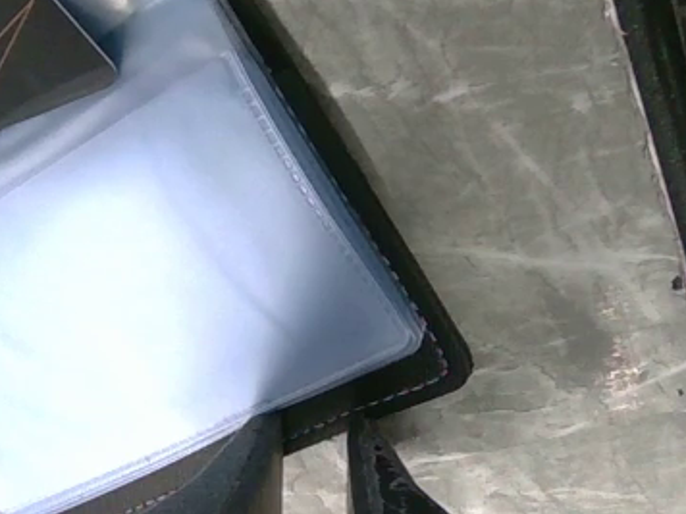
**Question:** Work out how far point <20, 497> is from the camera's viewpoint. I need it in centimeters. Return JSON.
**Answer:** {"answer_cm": 15.6}

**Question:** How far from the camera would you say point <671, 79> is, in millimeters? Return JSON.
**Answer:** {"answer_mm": 114}

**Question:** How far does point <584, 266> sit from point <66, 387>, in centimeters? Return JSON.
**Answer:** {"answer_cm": 9.0}

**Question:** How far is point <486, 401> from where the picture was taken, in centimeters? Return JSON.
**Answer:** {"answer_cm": 14.1}

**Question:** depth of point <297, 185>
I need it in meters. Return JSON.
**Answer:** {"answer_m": 0.125}

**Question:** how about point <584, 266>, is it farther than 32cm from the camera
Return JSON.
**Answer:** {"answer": false}

